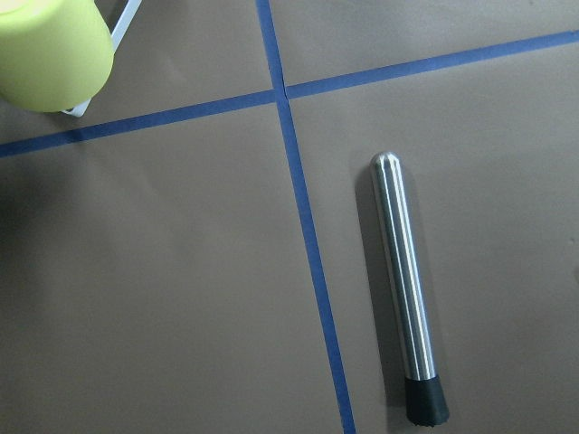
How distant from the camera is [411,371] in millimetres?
320

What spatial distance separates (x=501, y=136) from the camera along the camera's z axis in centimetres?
32.9

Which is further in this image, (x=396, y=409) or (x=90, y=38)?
(x=396, y=409)

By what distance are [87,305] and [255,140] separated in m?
0.182

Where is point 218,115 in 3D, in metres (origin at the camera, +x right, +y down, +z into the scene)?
(-0.055, -0.080, 0.321)

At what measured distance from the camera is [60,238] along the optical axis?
0.322 metres

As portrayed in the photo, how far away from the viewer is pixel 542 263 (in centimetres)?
33.6

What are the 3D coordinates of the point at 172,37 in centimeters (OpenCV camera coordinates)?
(-8.9, -13.7, 31.7)

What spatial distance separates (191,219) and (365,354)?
17.4cm

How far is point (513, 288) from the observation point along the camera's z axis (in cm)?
33.6

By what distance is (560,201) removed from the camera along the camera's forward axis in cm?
33.3

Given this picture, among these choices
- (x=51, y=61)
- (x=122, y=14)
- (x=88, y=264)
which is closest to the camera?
(x=51, y=61)

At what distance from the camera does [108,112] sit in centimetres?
31.8

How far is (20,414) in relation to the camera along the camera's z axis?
32.8 centimetres

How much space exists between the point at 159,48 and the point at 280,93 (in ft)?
0.316

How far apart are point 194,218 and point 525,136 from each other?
0.266 m

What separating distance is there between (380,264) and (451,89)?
5.78 inches

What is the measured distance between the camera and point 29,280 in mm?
323

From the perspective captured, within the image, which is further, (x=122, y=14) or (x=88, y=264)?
(x=88, y=264)

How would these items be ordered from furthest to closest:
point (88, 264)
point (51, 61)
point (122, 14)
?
point (88, 264) → point (122, 14) → point (51, 61)

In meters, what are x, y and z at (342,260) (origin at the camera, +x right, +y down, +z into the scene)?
(0.041, 0.033, 0.330)

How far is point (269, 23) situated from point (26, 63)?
182mm

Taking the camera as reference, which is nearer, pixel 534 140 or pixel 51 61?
pixel 51 61
